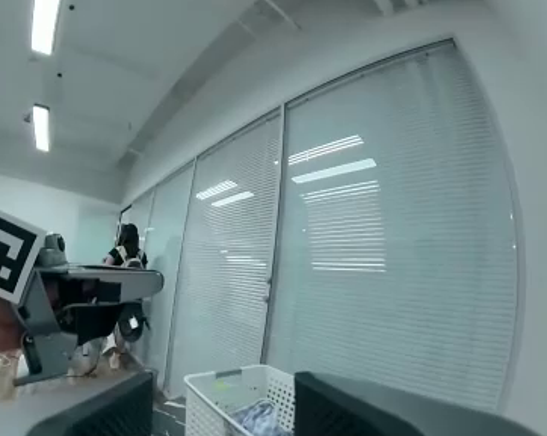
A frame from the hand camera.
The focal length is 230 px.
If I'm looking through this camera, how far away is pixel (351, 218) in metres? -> Roughly 1.06 metres
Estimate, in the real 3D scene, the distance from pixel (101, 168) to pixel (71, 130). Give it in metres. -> Roughly 0.95 metres
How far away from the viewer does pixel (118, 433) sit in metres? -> Roughly 0.04 metres
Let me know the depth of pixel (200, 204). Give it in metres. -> Roughly 1.89 metres
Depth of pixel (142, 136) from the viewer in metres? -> Roughly 3.30 metres
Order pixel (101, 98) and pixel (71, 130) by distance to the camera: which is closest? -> Pixel (101, 98)
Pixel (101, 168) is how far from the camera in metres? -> Roughly 3.57 metres
